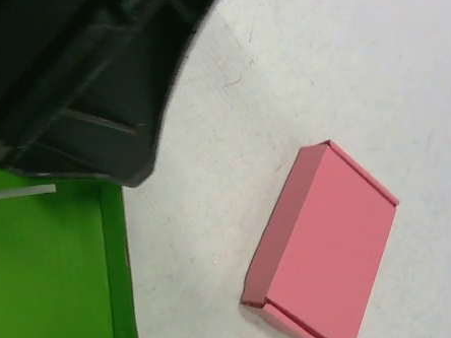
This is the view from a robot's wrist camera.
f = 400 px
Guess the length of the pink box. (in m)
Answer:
Roughly 0.119 m.
